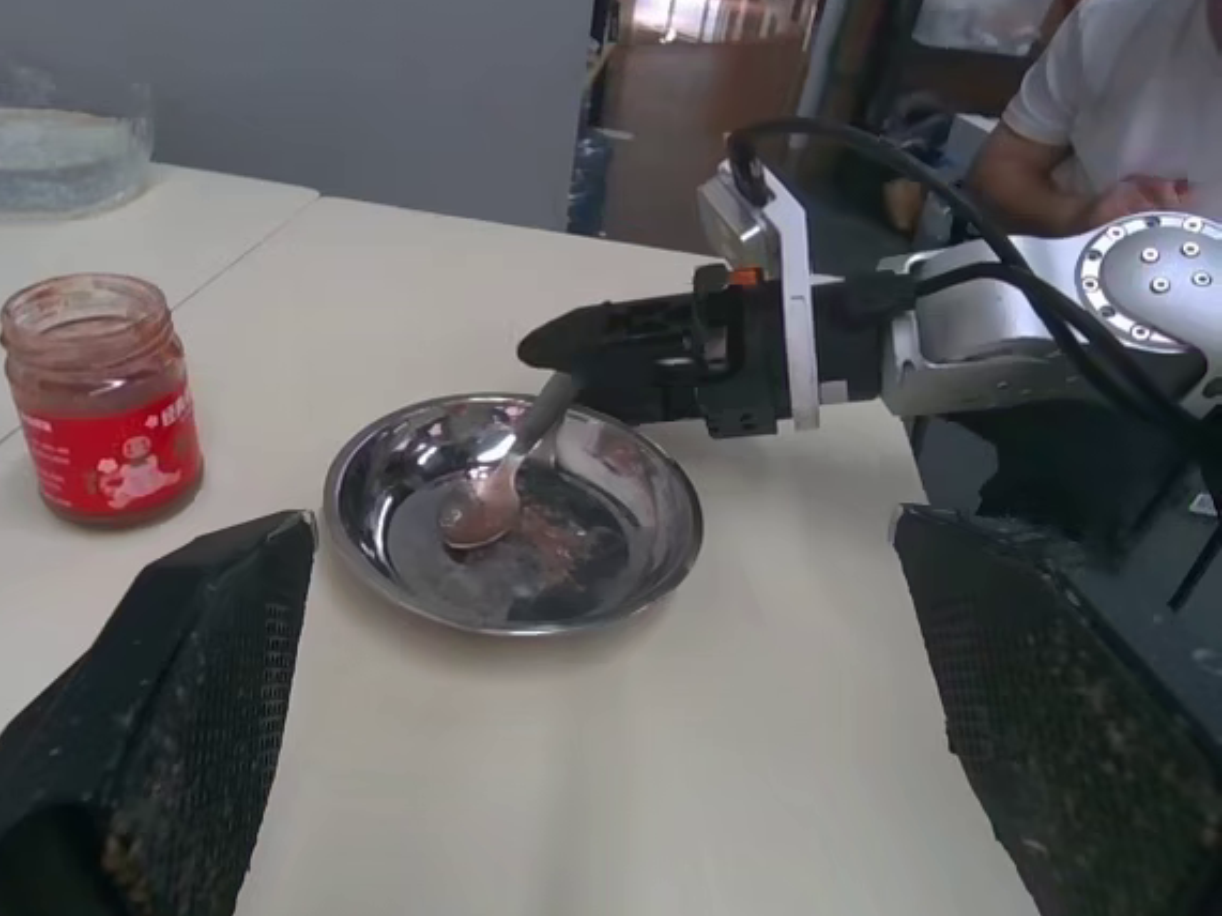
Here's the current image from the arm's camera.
The actual length of the jam is close to 0.089 metres.
The estimated distance from the jam to the spoon is 0.149 metres.
Of the spoon and the jam, the camera is farther from the spoon.
